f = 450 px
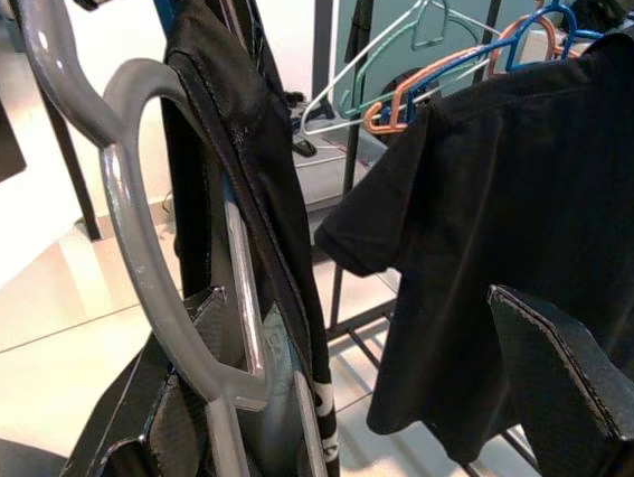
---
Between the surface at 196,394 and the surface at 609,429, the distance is 2.6 inches.
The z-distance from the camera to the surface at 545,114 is 15.4 inches.
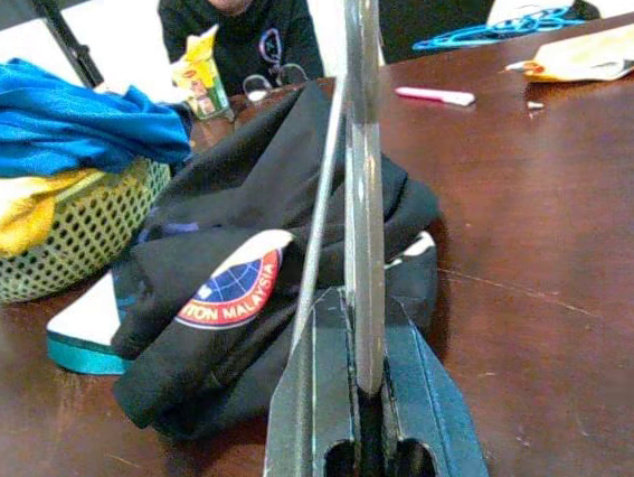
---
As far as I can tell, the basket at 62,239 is 14.6 inches from the camera.
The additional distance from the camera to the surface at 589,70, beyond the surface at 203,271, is 6.4 inches.
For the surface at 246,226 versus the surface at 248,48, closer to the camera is the surface at 246,226.
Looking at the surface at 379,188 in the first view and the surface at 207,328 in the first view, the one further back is the surface at 379,188 in the first view.
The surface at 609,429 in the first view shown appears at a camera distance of 2.6 inches.
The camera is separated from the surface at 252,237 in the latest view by 9.0 inches.
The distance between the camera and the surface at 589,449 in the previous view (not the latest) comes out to 2.8 inches.
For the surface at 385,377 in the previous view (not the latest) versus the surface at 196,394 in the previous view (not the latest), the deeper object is the surface at 385,377 in the previous view (not the latest).
